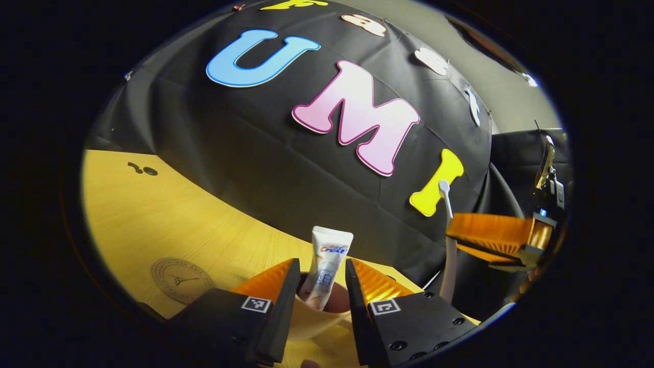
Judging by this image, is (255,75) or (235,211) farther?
(235,211)

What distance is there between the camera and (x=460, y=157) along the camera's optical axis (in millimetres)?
544

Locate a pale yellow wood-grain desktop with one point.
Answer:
[168, 225]

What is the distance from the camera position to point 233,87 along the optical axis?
12.25 inches

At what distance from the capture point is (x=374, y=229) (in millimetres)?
545

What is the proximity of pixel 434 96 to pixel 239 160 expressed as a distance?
757 millimetres

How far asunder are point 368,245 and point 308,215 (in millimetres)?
268

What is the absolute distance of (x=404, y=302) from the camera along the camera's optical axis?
0.063 meters

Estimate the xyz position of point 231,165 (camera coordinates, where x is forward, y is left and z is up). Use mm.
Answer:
(399, 271, 72)

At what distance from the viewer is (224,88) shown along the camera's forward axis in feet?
0.998

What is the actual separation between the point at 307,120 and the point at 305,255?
42.1cm

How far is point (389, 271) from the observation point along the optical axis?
1.917 feet

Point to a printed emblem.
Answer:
(182, 278)

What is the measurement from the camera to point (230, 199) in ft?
1.423

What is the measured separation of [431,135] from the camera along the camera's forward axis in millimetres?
492

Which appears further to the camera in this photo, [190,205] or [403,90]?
[403,90]

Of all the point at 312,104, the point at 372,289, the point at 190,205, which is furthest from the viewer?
the point at 312,104

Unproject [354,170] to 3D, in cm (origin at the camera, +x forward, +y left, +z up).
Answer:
(46.3, -7.9, 5.7)

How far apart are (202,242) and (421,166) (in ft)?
2.200
